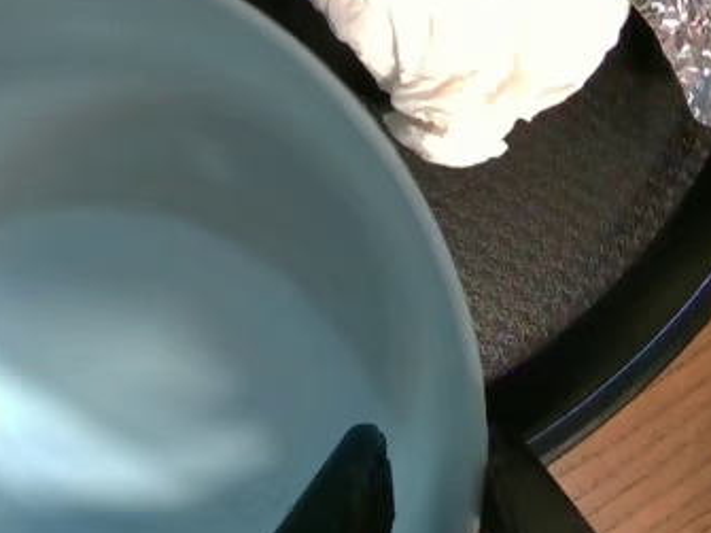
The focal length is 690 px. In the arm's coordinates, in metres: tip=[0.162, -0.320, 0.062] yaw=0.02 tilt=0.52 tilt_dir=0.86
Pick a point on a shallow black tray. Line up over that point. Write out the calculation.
Shallow black tray: pixel (601, 266)
Spot straight below the gripper: (374, 399)
Offset right in the picture ≈ 0.074 m
Offset up in the picture ≈ 0.015 m
Picture right, in the arm's axes = (cos(yaw), sin(yaw)) = (cos(0.02), sin(0.02)) = (1.000, 0.020)
Picture up, in the arm's axes = (-sin(yaw), cos(yaw)) = (-0.020, 1.000)
Move = offset right × picture right + offset up × picture up = 0.074 × (1.000, 0.020) + 0.015 × (-0.020, 1.000) = (0.074, 0.016) m
New position = tip + move = (0.162, -0.320) + (0.074, 0.016) = (0.236, -0.304) m
Length of the move = √(0.074² + 0.016²) = 0.076 m
Lined up already (within 0.02 m)? 0.076 ≥ 0.02, so no
